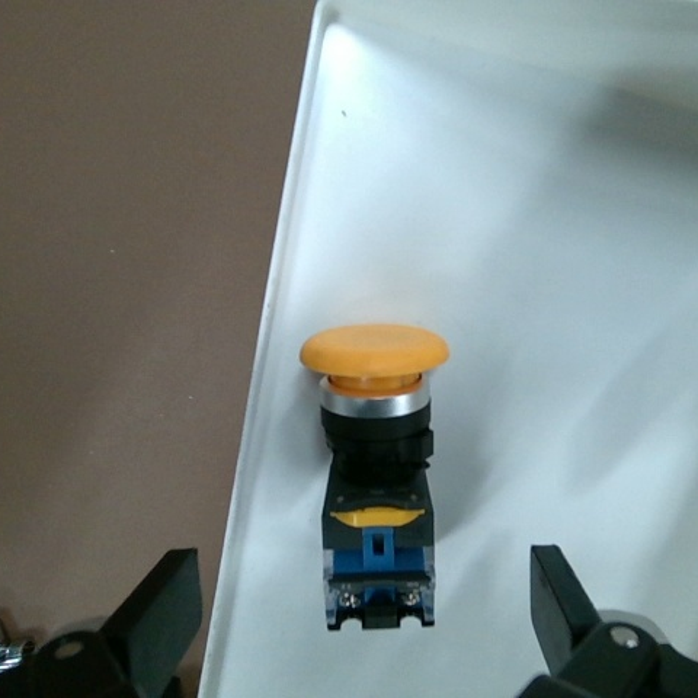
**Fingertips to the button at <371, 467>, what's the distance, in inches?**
1.1 in

